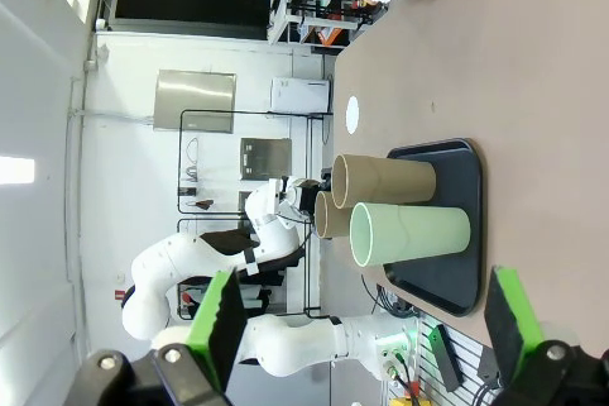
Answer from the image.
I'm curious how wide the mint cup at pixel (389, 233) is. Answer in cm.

7.1cm

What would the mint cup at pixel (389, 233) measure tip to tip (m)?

0.172m

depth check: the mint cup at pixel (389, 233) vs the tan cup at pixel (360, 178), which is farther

The tan cup

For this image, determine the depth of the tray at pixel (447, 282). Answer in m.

0.684m

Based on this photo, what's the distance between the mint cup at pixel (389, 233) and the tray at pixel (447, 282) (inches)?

7.0in

